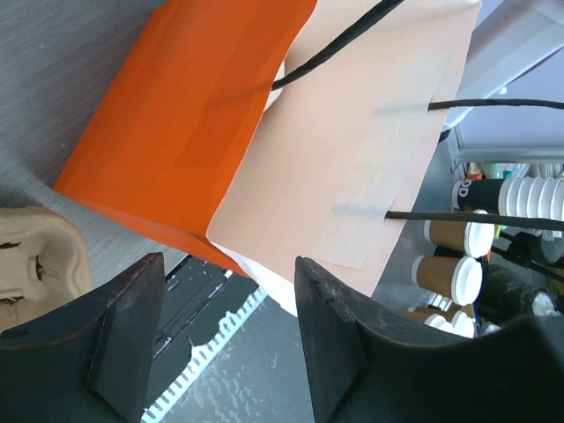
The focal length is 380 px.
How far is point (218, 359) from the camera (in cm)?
48.5
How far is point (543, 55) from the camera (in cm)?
31.4
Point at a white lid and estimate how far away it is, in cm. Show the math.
Position in the image: (469, 272)
Endpoints: (463, 305), (471, 257)
Apparent size = sqrt((471 - 463)^2 + (305 - 257)^2) = 49 px
Real size ≈ 8.8 cm
Depth = focal length * real size / apparent size = 380 * 8.8 / 49 = 68.2 cm
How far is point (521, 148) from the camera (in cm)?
74.4
